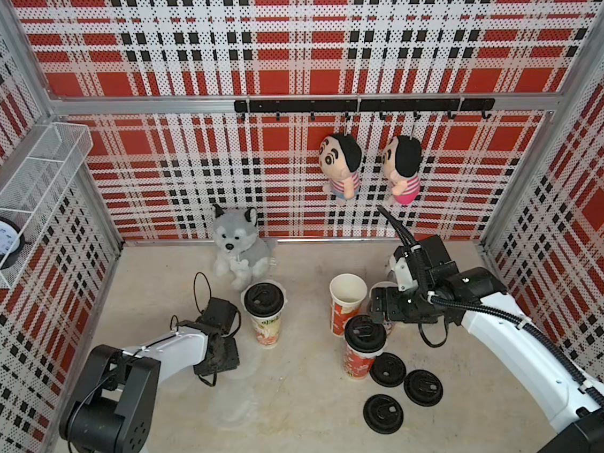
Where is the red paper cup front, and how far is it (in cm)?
(358, 368), 87.5 cm
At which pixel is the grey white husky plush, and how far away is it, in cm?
(242, 253), 104.0 cm
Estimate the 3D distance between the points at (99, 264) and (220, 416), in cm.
62.8
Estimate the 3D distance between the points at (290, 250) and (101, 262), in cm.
58.4
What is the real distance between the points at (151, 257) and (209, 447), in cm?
62.8
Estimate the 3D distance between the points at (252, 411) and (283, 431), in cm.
8.6
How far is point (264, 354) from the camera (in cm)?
99.0
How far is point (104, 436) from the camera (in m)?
0.47
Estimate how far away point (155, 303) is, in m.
1.10
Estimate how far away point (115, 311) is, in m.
1.08
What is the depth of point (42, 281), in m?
0.91
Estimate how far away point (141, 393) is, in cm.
48.3
